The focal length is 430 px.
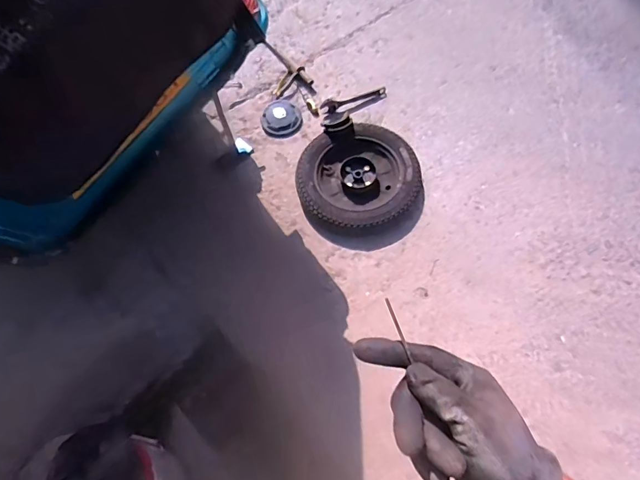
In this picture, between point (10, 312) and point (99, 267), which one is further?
point (99, 267)

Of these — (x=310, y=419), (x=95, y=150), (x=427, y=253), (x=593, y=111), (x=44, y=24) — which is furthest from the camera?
(x=593, y=111)

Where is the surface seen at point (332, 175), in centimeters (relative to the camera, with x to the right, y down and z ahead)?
(4.6, -23.5, 157.6)

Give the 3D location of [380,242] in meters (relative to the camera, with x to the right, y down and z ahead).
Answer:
(0.213, 0.010, 1.507)

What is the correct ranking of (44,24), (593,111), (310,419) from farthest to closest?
(593,111)
(310,419)
(44,24)

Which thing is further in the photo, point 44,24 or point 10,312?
point 10,312

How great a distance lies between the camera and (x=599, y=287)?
1399mm

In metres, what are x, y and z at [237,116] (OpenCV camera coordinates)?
(-0.340, -0.516, 1.820)

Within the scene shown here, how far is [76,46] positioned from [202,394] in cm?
100.6

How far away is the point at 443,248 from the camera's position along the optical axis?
4.877 feet

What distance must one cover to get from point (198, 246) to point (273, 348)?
1.508ft

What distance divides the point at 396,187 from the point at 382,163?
0.331 ft

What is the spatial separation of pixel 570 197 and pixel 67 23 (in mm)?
1588

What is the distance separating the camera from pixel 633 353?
1314 millimetres

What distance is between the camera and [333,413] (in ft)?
4.34

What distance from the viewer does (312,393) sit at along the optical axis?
4.470 ft

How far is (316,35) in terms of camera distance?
2013mm

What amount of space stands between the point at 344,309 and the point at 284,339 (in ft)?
0.73

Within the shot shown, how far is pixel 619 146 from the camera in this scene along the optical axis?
5.301ft

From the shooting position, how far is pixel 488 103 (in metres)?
1.76

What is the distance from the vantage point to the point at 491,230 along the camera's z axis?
150.2cm

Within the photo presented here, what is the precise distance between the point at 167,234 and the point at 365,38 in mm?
1243

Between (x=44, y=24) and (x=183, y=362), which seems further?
(x=183, y=362)
